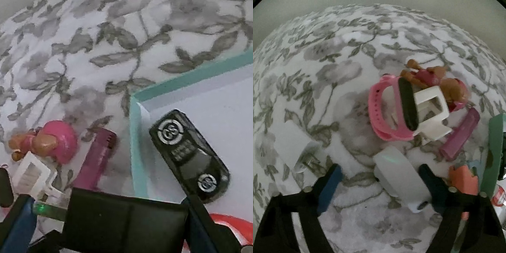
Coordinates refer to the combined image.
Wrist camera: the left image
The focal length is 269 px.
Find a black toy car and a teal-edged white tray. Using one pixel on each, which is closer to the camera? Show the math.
Black toy car: at (190, 156), depth ≈ 16.7 cm
Teal-edged white tray: at (138, 152), depth ≈ 19.2 cm
Depths: 16.7 < 19.2
Answer: black toy car
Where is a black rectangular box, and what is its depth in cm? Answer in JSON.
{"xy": [127, 230], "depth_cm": 9.4}
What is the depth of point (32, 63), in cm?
36.0
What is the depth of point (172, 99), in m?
0.211
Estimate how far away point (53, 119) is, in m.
0.290
